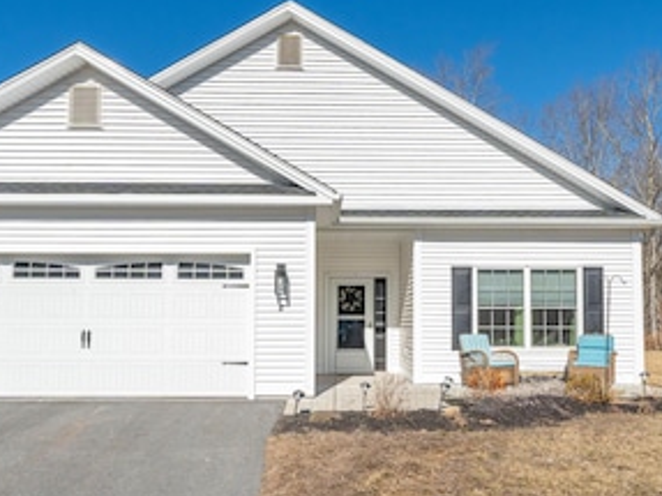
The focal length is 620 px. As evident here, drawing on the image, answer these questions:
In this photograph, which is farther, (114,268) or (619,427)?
(114,268)

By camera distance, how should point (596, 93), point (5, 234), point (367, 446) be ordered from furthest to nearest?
point (596, 93)
point (5, 234)
point (367, 446)

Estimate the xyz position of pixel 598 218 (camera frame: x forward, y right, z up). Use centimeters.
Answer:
(1113, 477, 50)

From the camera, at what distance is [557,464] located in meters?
5.68

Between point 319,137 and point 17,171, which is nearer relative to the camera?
point 17,171

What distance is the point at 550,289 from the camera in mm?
11220

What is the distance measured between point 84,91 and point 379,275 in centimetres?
619

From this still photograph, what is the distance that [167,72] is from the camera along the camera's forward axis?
12487 mm

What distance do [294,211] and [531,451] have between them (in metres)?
4.93

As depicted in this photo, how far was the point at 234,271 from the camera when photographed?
9.38 meters

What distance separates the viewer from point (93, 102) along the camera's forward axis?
9.80 m

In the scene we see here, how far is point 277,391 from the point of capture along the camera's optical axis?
9.02 metres

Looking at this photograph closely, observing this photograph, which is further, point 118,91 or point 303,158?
point 303,158

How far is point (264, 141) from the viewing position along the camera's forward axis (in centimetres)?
1245

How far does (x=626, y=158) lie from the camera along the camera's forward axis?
30990mm

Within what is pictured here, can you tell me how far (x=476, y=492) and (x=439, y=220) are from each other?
6.73 m

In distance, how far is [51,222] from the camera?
925 centimetres

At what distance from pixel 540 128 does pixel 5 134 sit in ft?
91.9

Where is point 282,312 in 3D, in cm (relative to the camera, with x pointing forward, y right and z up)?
(919, -73, -98)

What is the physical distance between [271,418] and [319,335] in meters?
4.49

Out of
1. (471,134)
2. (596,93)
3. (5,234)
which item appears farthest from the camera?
(596,93)

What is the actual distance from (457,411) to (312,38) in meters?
8.17

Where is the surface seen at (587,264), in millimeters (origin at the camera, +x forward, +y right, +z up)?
(11257, 4646, -321)
